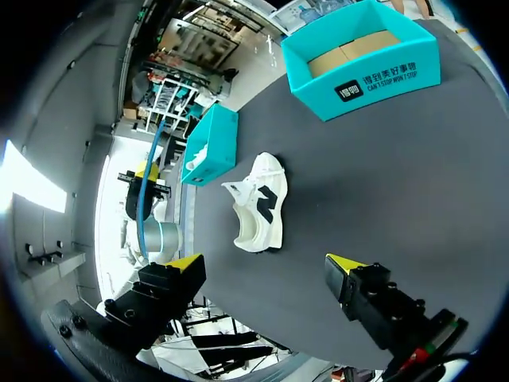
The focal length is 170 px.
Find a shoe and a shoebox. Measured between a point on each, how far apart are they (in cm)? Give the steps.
Shoe: at (258, 195), depth ~ 43.2 cm
Shoebox: at (215, 131), depth ~ 64.7 cm
Offset in the image plane ~ 33.3 cm
Depth offset = 64.7 - 43.2 = 21.5 cm
Total distance = sqrt(offset in the image plane**2 + depth offset**2) = sqrt(33.3**2 + 21.5**2) = 39.6 cm
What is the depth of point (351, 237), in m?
0.314
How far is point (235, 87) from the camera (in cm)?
279.6
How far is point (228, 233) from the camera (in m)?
0.663
